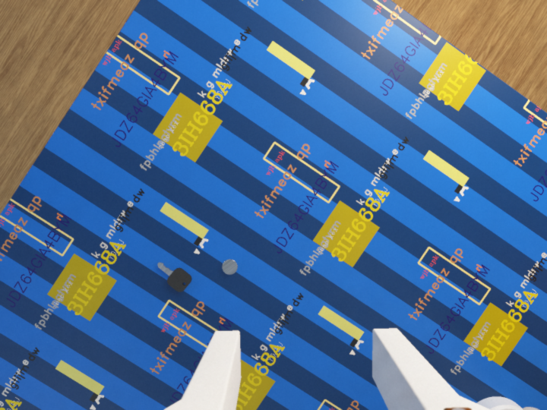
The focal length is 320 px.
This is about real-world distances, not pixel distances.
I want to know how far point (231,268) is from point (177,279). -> 69 millimetres
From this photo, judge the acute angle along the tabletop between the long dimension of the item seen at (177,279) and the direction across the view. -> 40°
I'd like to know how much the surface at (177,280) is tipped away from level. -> 0°
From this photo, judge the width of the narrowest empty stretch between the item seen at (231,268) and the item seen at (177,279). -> 41 millimetres
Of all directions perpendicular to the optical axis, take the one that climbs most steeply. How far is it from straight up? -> 87°
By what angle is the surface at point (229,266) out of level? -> 0°
